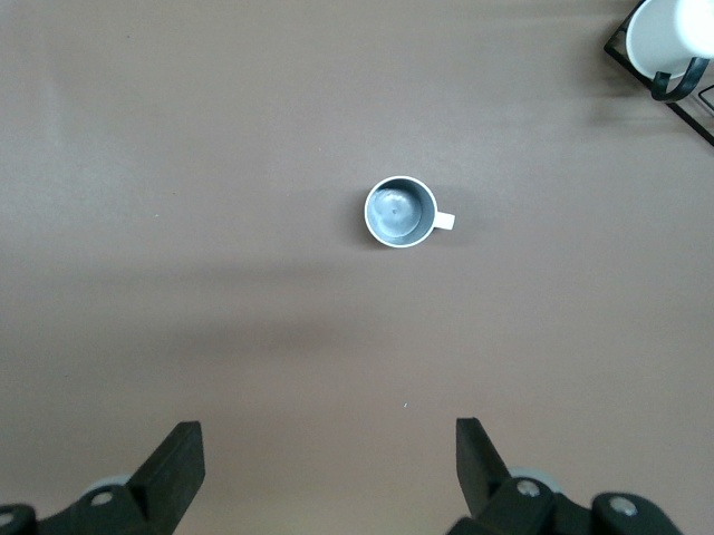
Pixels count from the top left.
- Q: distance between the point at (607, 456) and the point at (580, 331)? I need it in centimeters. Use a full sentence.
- Between the point at (607, 456) and the point at (580, 331), the distance is 20.1 cm.
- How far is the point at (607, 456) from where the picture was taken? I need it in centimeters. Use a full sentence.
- The distance between the lens and the point at (607, 456) is 63.7 cm.
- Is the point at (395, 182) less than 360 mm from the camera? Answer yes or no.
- No
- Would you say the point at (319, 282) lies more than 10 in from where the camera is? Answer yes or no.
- Yes
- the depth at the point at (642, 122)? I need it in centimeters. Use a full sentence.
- The point at (642, 122) sits 56.6 cm from the camera.
